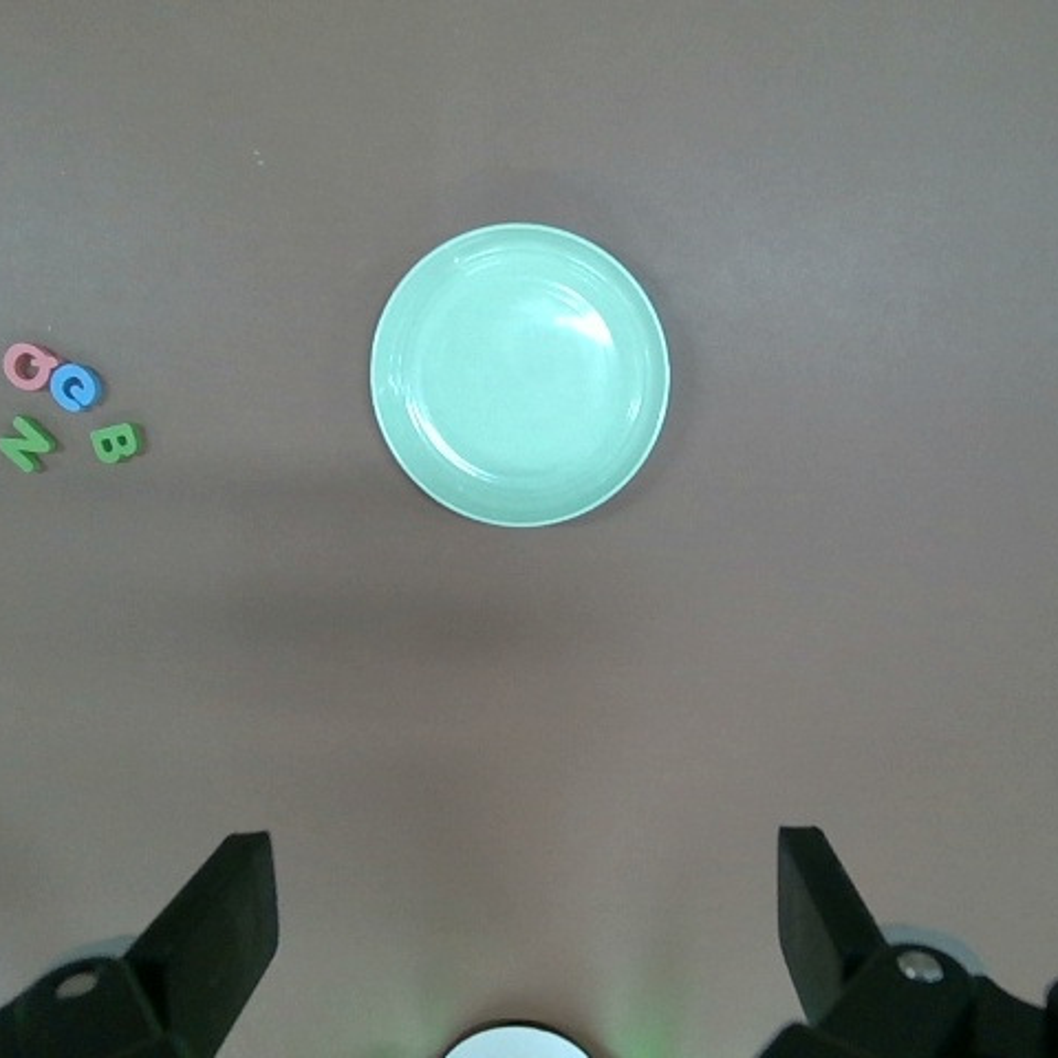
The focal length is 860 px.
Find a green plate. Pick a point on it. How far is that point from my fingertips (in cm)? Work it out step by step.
Where the fingertips would meet: pixel (526, 843), depth ≈ 16.4 cm
Green plate: pixel (521, 369), depth ≈ 58.5 cm
Forward = object depth − fingertip depth = 58.5 − 16.4 = 42.1 cm
Right of the fingertips ≈ -3.1 cm
Down from the fingertips ≈ -17.2 cm
Total distance = √(forward² + right² + down²) = √(42.1² + (-3.1)² + (-17.2)²) = 45.6 cm
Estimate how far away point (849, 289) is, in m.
0.570
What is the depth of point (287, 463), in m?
0.606
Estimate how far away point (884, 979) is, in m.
0.102
